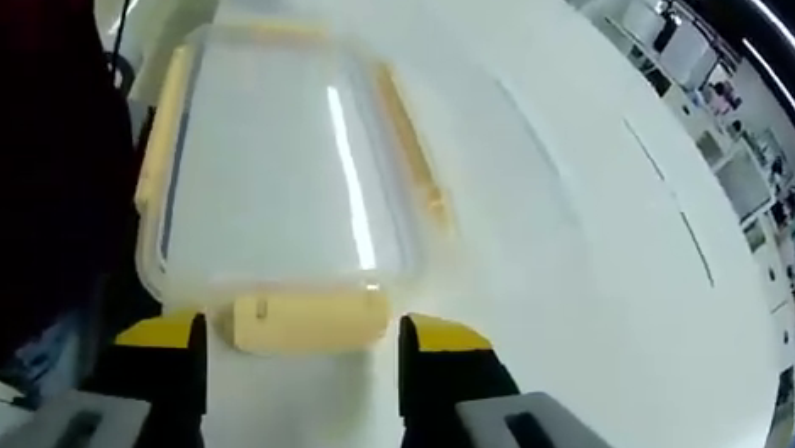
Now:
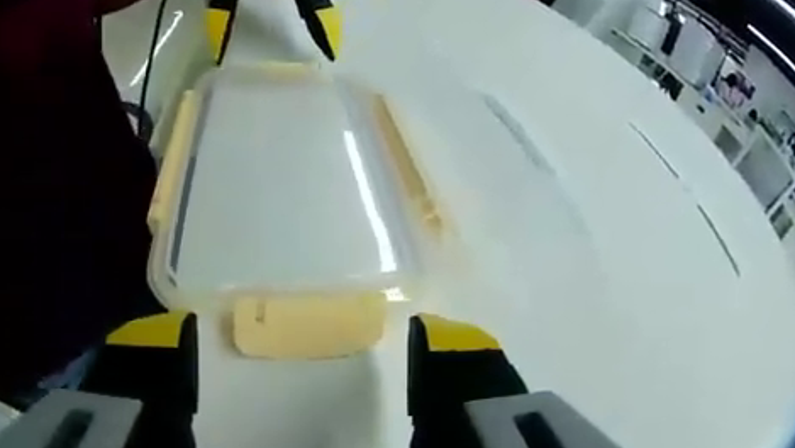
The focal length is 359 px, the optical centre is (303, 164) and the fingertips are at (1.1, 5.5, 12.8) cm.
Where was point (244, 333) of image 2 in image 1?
[244, 330]
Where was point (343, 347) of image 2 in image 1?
[342, 345]
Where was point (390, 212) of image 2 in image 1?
[394, 199]
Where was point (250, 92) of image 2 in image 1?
[244, 51]
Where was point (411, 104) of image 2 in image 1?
[414, 77]
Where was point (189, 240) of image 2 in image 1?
[178, 221]
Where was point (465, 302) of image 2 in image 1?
[459, 300]
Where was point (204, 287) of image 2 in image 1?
[195, 276]
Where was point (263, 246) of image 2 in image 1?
[259, 231]
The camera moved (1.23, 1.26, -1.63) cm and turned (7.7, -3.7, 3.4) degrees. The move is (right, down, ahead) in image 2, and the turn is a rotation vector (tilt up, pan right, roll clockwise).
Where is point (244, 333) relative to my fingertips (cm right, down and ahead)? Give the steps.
Match in image 1: (244, 330)
Lens distortion: significant, but it mostly cancels in the depth
With the camera's turn undone = (244, 330) rotated by (-7.7, 3.7, -3.4) degrees = (276, 394)
Disparity in y = 394 - 333 = 61 px
Pixels from centre = 394 - 164 = 230 px
Depth = (focal length · move down - pixels from centre · move ahead) / disparity = (359 · 1.26 - 230 · (-1.63)) / 61 = (452.34 - (-374.9)) / 61 = 827.24 / 61 = 13.6 cm
Right of the camera ≈ -2.4 cm
Down from the camera ≈ 7.0 cm
From the fingertips = (right, down, depth) - fingertips = (-2.4, 7.0, 13.6) - (1.1, 5.5, 12.8) = (-3.5, 1.5, 0.8) cm
Between the fingers? maybe
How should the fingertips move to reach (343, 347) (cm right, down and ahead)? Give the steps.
Match in image 1: (342, 345)
Lens distortion: significant, but it mostly cancels in the depth
With the camera's turn undone = (342, 345) rotated by (-7.7, 3.7, -3.4) degrees = (383, 409)
Disparity in y = 409 - 347 = 62 px
Pixels from centre = 409 - 164 = 245 px
Depth = (focal length · move down - pixels from centre · move ahead) / disparity = (359 · 1.26 - 245 · (-1.63)) / 62 = (452.34 - (-399.35)) / 62 = 851.69 / 62 = 13.7 cm
Right of the camera ≈ 1.7 cm
Down from the camera ≈ 7.7 cm
From the fingertips = (right, down, depth) - fingertips = (1.7, 7.7, 13.7) - (1.1, 5.5, 12.8) = (0.6, 2.2, 0.9) cm
Between the fingers? no
